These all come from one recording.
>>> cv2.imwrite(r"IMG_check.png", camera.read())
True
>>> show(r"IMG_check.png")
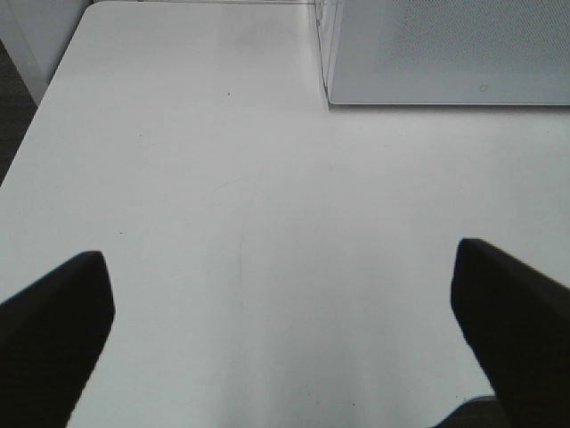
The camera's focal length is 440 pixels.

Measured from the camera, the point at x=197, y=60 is 23.6 in away.
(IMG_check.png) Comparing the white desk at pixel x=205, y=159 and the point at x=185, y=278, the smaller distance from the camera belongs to the point at x=185, y=278.
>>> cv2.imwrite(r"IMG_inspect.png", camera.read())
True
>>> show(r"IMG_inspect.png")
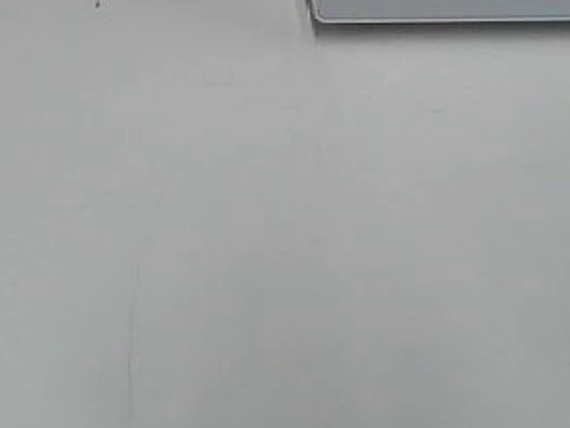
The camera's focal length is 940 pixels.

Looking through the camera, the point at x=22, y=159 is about 19.0 in away.
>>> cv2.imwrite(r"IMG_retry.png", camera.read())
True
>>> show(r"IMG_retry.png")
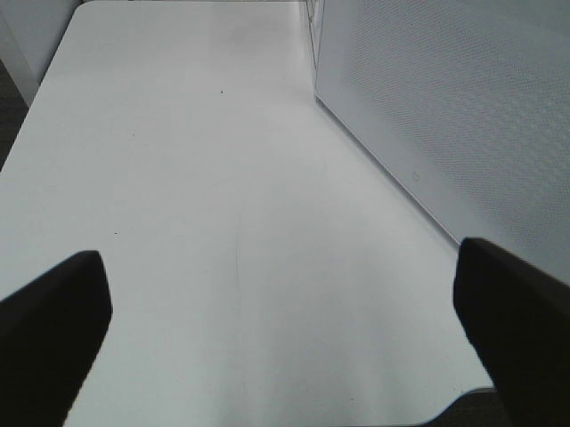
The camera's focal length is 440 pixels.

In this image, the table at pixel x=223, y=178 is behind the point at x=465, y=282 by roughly 14.1 in.
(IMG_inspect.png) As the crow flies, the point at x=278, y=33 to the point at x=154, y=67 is 3.1 in.
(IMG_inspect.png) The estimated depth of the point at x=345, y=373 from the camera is 16.3 in.
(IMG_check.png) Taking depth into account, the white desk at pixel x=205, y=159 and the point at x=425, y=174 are 9.5 in apart.
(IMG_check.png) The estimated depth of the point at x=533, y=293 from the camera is 3.5 in.
